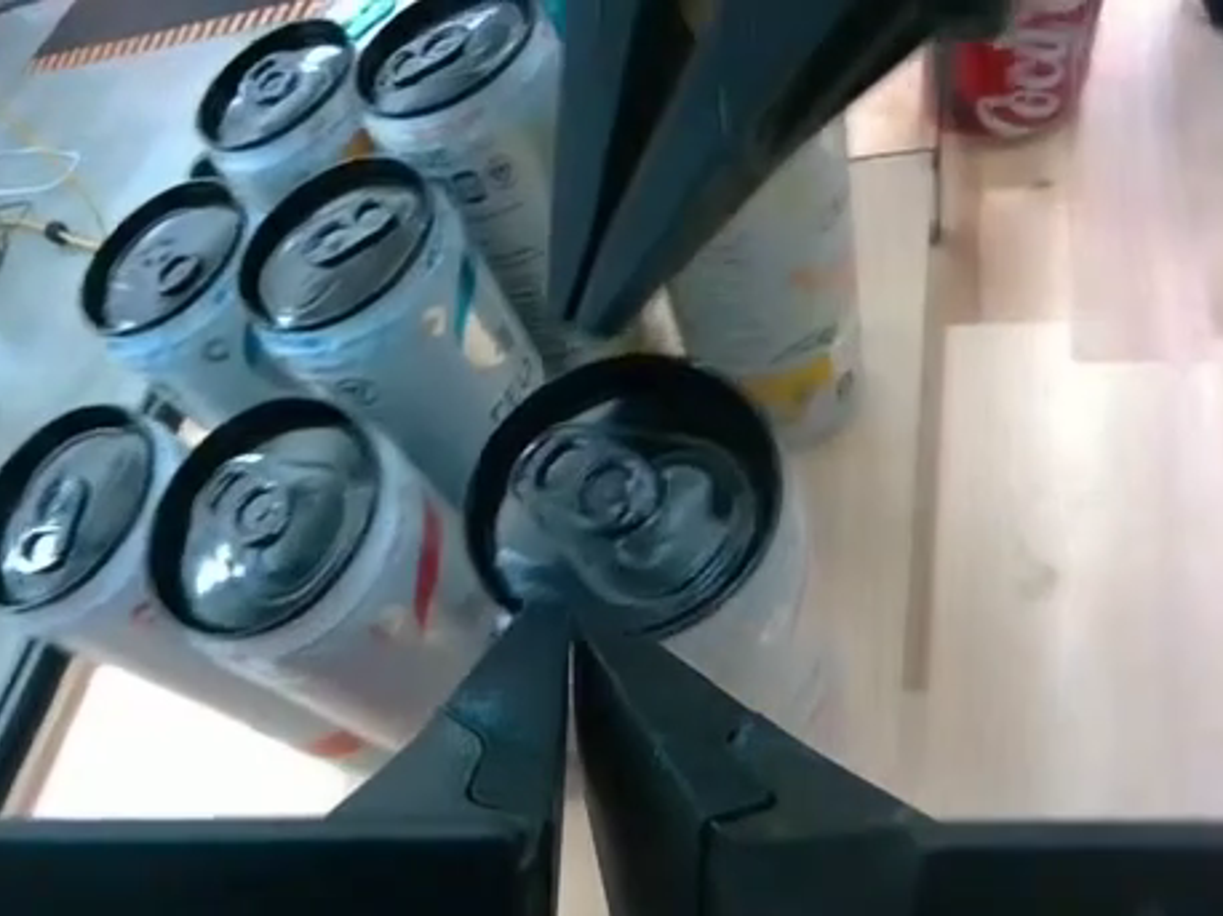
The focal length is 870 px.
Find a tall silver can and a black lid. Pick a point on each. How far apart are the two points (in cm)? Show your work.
Tall silver can: at (281, 105), depth ≈ 25.2 cm
Black lid: at (164, 257), depth ≈ 23.3 cm
Difference across the image ≈ 5.7 cm
Depth difference = 25.2 - 23.3 = 1.9 cm
Distance = √(difference across the image² + depth difference²) = √(5.7² + 1.9²) = 6.0 cm
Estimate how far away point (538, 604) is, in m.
0.10
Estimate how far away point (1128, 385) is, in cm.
31.3
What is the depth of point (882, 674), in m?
0.26
